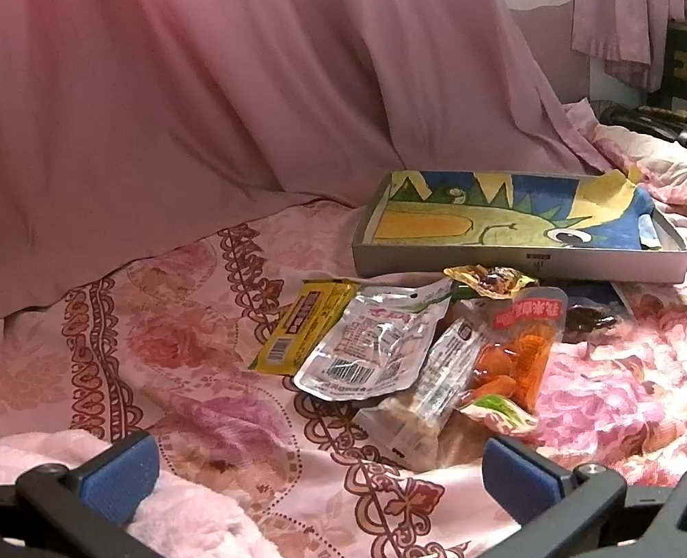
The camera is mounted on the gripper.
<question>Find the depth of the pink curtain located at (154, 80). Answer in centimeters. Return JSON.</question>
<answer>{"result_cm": 63.3}</answer>
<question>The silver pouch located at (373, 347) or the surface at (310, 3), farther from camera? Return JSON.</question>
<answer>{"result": "surface at (310, 3)"}</answer>
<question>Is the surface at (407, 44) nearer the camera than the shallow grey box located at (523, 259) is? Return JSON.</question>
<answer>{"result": false}</answer>
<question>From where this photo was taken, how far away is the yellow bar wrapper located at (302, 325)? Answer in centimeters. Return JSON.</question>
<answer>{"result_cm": 42.2}</answer>
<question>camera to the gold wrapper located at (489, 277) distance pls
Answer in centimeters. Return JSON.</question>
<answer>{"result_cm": 42.6}</answer>
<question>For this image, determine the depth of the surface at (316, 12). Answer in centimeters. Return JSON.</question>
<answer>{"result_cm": 68.8}</answer>
